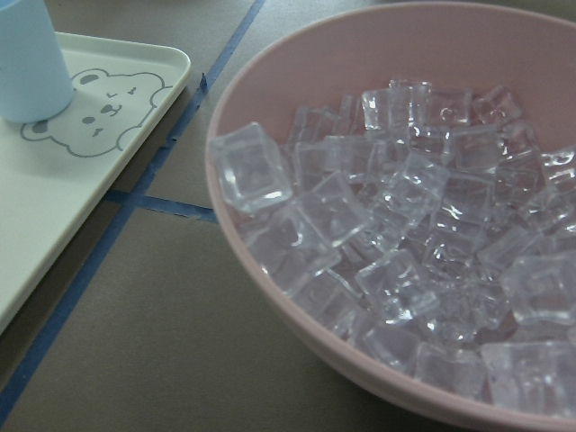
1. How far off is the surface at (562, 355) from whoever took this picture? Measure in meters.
Roughly 0.127m.
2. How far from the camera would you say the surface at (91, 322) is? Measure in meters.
Its depth is about 0.217m.
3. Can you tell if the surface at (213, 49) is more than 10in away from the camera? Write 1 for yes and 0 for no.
1
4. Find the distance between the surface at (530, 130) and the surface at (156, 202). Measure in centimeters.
Somewhere around 22.0cm.
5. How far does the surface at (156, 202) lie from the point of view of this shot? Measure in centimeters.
Around 26.7cm.
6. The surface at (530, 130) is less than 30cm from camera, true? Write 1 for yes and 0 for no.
1
